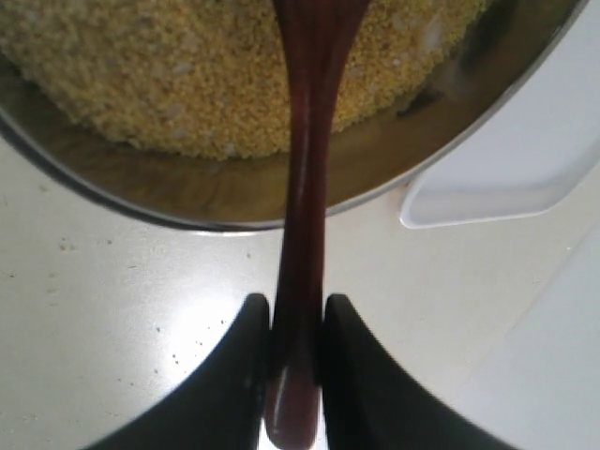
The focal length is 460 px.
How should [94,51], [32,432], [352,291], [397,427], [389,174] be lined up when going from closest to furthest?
[397,427], [94,51], [389,174], [32,432], [352,291]

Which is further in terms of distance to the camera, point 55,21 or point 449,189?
point 449,189

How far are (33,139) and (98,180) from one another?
1.5cm

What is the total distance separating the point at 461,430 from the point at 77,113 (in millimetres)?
90

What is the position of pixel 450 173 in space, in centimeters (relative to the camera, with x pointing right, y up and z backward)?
(9.3, 2.0, -28.2)

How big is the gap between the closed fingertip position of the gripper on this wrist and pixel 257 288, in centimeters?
15.7

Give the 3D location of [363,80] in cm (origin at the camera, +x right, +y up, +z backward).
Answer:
(1.9, 3.6, -13.2)

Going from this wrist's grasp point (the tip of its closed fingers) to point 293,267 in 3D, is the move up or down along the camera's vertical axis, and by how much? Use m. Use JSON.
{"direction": "up", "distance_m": 0.018}

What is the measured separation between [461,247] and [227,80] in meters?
0.308

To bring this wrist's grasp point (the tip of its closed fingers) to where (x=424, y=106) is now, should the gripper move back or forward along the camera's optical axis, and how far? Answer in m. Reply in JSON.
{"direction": "forward", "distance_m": 0.020}

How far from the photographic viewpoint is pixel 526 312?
0.635m

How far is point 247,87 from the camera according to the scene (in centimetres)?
11.9

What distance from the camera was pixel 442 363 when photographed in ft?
2.076

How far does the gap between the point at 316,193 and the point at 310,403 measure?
0.157 ft

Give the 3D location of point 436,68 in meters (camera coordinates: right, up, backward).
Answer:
(0.041, 0.041, -0.139)

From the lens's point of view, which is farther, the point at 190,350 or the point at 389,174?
the point at 190,350

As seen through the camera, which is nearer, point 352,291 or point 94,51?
point 94,51

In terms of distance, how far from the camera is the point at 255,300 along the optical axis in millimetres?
112

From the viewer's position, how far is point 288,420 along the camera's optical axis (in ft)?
0.344

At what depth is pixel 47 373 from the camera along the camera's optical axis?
23.8cm

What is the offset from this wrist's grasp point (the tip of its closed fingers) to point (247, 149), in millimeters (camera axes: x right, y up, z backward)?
(-13, 48, -9)

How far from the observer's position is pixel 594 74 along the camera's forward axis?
27.6 centimetres

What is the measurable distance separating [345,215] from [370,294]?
0.396 ft

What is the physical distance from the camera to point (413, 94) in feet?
0.466

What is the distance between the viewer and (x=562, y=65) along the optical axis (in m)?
0.253

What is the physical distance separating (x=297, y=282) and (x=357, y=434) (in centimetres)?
4.1

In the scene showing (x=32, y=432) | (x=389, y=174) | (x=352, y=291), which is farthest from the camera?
(x=352, y=291)
